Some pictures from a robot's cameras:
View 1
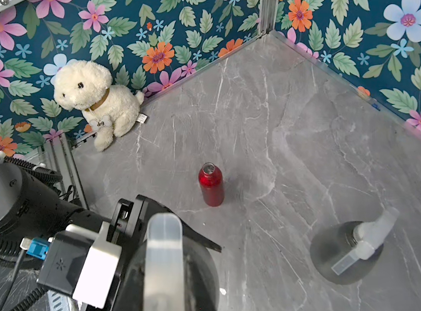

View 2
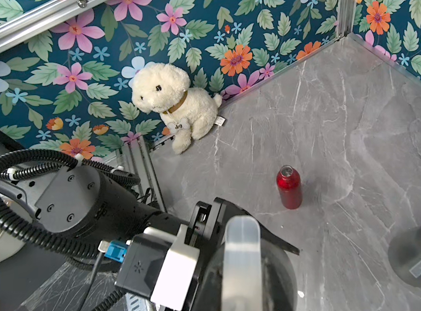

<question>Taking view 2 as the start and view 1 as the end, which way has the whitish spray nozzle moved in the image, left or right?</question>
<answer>Left.</answer>
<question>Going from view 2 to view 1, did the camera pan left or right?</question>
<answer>Right.</answer>
